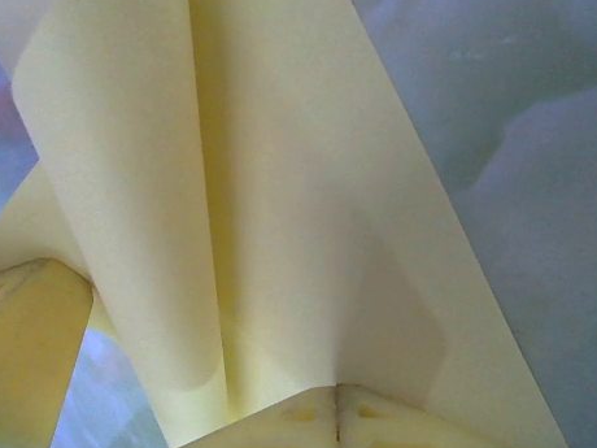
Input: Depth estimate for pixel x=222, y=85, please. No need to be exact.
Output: Approximately 78 mm
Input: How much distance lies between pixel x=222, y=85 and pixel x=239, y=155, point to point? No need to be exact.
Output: Approximately 11 mm
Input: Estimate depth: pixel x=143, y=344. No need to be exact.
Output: Approximately 101 mm
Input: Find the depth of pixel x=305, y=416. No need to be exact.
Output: Approximately 80 mm
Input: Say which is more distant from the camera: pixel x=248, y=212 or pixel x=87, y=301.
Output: Pixel x=87, y=301
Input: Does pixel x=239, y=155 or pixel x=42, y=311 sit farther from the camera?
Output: Pixel x=42, y=311
